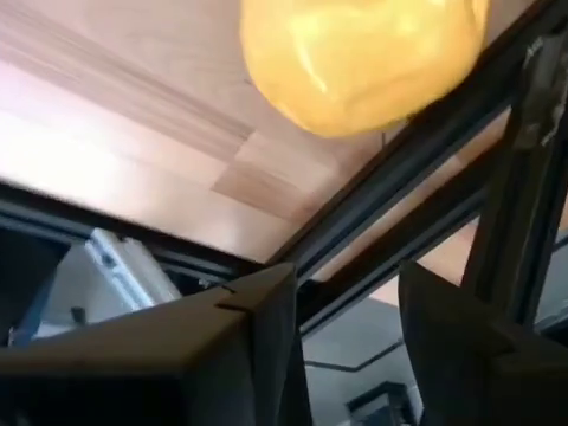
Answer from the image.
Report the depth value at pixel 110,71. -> 0.13 meters
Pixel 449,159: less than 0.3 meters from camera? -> yes
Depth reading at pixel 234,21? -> 0.12 meters
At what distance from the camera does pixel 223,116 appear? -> 0.14 meters
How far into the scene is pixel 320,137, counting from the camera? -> 0.15 meters
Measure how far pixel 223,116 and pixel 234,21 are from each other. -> 0.03 meters
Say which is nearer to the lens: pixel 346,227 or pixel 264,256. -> pixel 346,227
